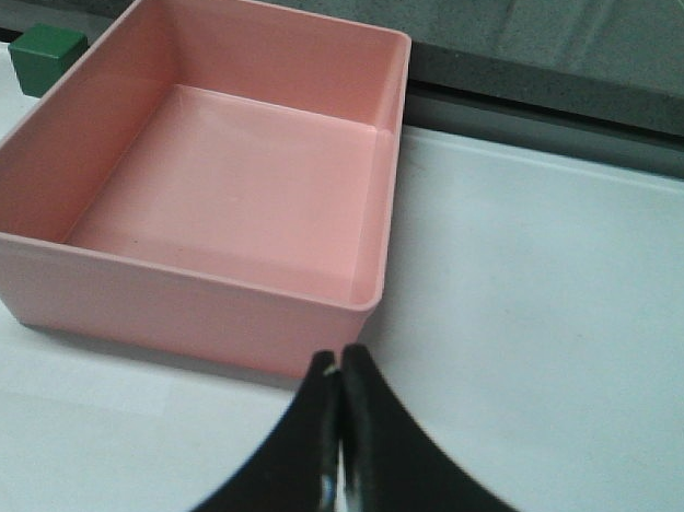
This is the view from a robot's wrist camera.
### What's the camera depth reading for pixel 421,73? Reply in plain English.
Approximately 529 mm.

### Give the depth of pixel 39,14 relative to the camera. Reply in plain English.
Close to 541 mm.

### What's the distance to pixel 316,417 from the camera position? Reply in plain English.
Pixel 316,417 sits about 85 mm away.

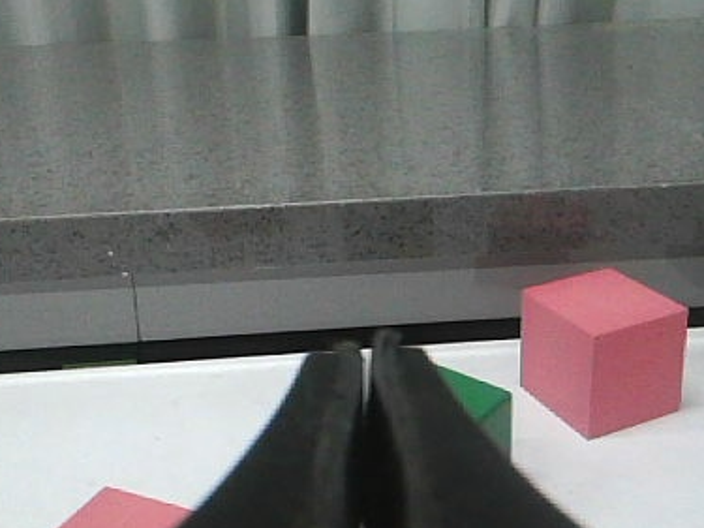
### What's the camera depth reading for pixel 329,292? Reply in plain English.
Approximately 568 mm.

### Give the depth of pixel 353,438 relative to the camera. Reply in plain English.
Close to 100 mm.

### What's the distance to pixel 594,179 from the camera position? Reply in plain English.
Pixel 594,179 sits about 551 mm away.

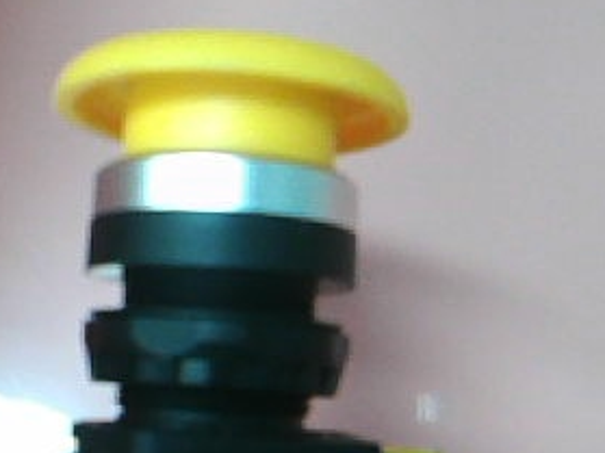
### What's the camera depth reading for pixel 276,191? Reply in plain English.
Approximately 104 mm.

### Give the depth of pixel 426,139 relative to the camera. Reply in plain English.
Close to 210 mm.

### What's the distance to pixel 185,239 from the camera position? Reply in plain English.
Pixel 185,239 sits about 102 mm away.

